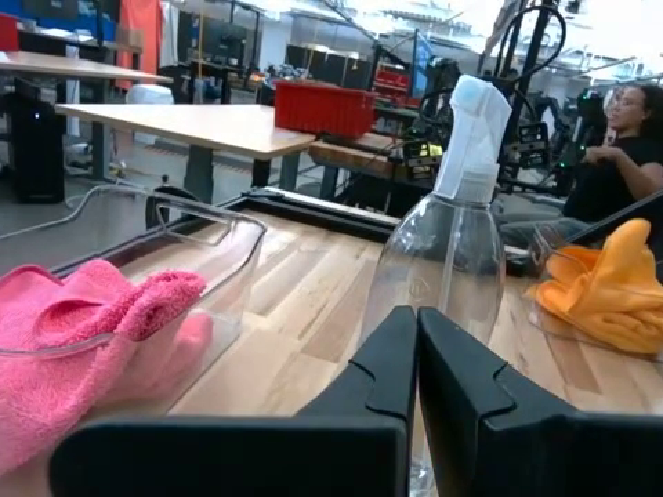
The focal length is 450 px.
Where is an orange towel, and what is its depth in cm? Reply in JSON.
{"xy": [604, 294], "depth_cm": 55.4}
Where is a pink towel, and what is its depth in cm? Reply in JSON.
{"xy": [18, 401], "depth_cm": 23.5}
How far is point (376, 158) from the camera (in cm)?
177.8
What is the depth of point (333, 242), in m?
0.726
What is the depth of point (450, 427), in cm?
7.5
